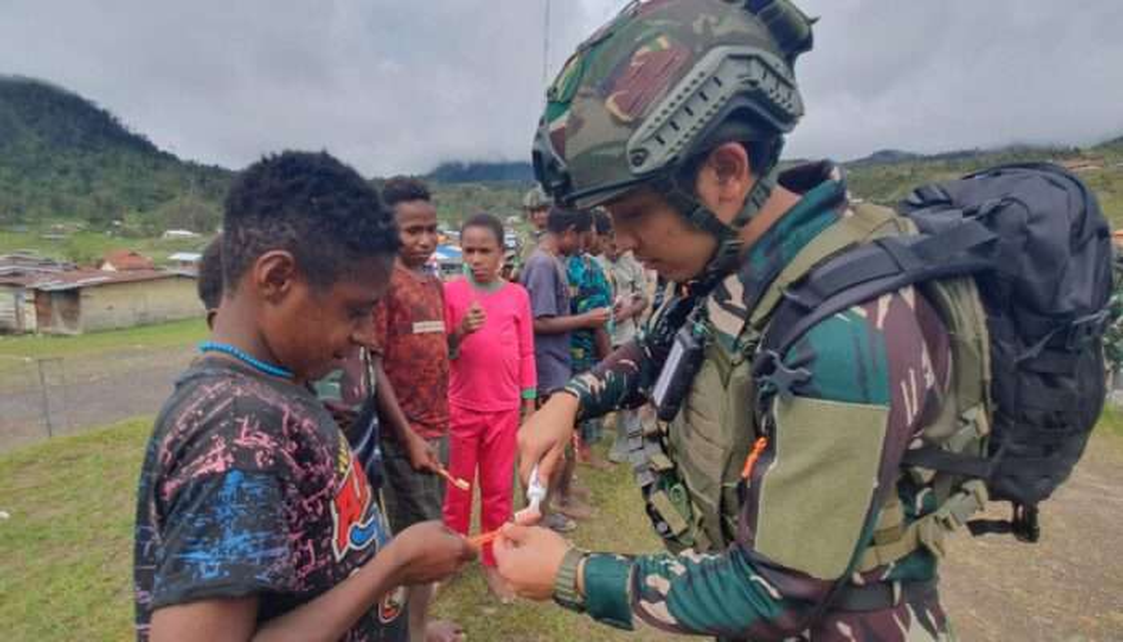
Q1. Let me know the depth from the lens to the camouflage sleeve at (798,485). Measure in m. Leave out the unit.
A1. 0.69

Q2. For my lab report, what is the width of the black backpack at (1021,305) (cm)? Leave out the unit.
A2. 35

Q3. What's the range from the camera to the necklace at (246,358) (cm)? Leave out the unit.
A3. 83

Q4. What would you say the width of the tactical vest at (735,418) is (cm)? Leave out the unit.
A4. 38

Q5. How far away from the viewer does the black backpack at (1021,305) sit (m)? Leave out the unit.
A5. 0.79

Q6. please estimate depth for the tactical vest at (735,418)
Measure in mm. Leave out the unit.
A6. 849

